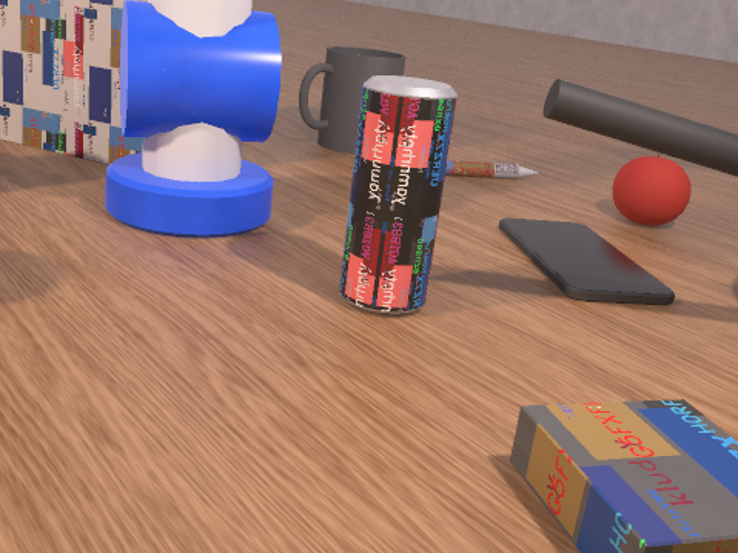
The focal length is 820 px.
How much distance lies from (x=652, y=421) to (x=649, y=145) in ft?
0.568

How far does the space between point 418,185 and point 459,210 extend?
0.904 feet

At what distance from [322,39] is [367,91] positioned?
1841 millimetres

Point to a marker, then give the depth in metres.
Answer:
[486, 170], 0.845 metres

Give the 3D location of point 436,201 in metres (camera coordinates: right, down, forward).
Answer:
(0.038, -0.043, 0.469)

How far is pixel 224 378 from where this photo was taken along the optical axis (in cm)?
39.1

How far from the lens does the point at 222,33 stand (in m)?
0.550

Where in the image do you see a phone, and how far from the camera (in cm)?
[584, 262], 60.0 cm

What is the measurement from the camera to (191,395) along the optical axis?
37.3 cm

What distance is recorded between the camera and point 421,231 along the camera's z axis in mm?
467

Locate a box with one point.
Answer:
(664, 493)

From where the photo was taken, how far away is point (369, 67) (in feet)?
2.811

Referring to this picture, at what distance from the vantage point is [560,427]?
1.088 feet

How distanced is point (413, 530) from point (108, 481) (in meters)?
0.115

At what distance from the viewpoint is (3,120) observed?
76.1 cm

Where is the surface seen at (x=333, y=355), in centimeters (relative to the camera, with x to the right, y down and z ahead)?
(-1.9, 4.1, 42.9)

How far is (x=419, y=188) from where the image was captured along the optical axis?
1.495 ft
